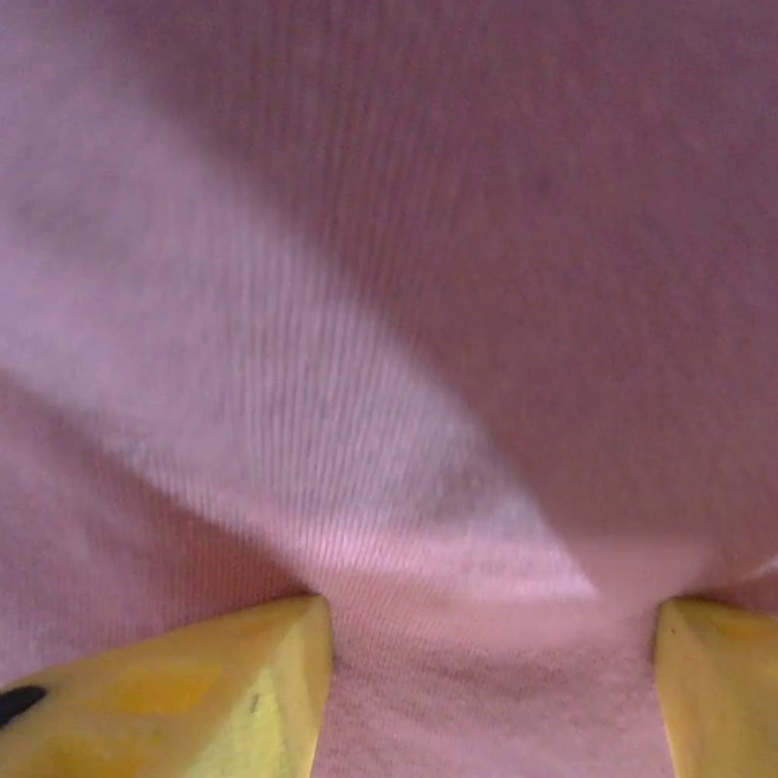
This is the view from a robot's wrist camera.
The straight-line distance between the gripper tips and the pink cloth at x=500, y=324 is 1.7 inches.
